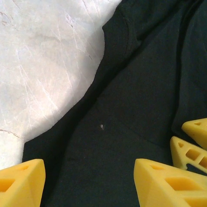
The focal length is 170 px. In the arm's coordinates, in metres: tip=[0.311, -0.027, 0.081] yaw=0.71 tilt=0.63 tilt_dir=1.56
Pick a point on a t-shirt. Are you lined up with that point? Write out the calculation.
T-shirt: at (146, 86)
Spot straight below the gripper: (59, 144)
Offset right in the picture ~ 0.095 m
Offset up in the picture ~ 0.053 m
Picture right, in the arm's axes = (cos(yaw), sin(yaw)) = (cos(0.71), sin(0.71)) = (0.758, 0.652)
Picture up, in the arm's axes = (-sin(yaw), cos(yaw)) = (-0.652, 0.758)
Move = offset right * picture right + offset up * picture up = 0.095 * (0.758, 0.652) + 0.053 * (-0.652, 0.758) = (0.037, 0.102) m
Goal = tip + move = (0.311, -0.027) + (0.037, 0.102) = (0.348, 0.075) m
Length of the move = sqrt(0.037**2 + 0.102**2) = 0.109 m
Lined up (within 0.02 m)? 0.109 >= 0.02, so no
